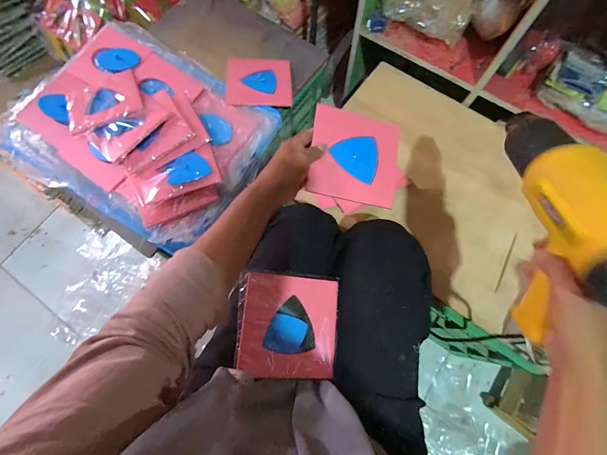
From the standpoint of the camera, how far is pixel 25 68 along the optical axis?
1.164 metres

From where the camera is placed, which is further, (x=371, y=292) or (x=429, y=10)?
(x=429, y=10)

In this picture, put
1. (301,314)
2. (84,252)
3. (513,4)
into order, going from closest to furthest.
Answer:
(301,314)
(513,4)
(84,252)

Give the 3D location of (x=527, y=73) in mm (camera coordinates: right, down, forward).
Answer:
(467, -321, 632)

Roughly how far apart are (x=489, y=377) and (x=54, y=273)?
1.285 meters

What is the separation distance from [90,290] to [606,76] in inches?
52.12

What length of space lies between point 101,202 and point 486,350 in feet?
2.696

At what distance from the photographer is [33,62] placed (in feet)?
3.847

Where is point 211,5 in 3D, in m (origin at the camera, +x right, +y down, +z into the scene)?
(-0.249, -0.597, 0.818)

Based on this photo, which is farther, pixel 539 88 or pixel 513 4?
pixel 539 88

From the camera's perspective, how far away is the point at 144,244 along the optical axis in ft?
1.913

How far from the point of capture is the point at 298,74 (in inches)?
27.91

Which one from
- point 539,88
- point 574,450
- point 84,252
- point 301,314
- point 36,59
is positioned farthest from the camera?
point 36,59

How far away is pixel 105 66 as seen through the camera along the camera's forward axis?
2.136ft

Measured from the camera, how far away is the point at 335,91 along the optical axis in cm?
106.1

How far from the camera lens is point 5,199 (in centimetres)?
111.7

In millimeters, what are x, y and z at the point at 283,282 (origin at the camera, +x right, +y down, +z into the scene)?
(-29, 81, 447)

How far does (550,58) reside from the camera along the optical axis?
0.609 m

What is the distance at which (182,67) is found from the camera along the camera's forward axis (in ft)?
2.201

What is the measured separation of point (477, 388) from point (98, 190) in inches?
39.12

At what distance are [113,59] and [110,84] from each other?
6.2cm

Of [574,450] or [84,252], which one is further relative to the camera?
[84,252]

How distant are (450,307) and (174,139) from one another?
598 millimetres
